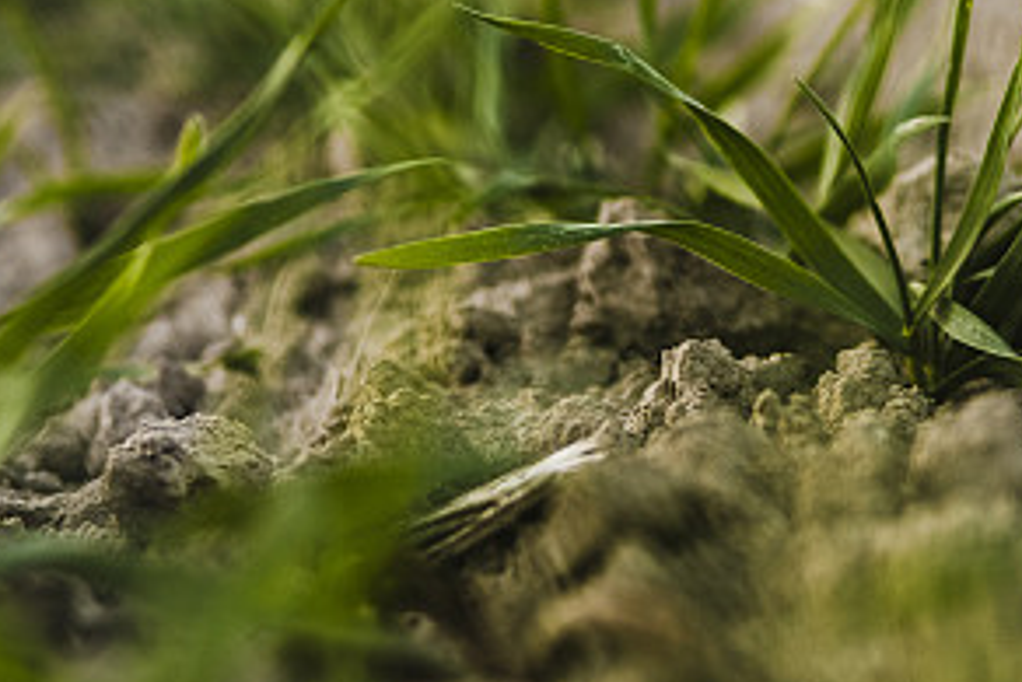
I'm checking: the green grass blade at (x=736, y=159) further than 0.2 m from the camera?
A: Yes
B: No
A

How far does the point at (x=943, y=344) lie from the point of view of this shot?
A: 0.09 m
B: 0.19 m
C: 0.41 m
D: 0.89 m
C

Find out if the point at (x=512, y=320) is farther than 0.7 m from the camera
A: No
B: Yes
A

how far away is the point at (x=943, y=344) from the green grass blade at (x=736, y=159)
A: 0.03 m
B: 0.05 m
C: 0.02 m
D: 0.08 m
B

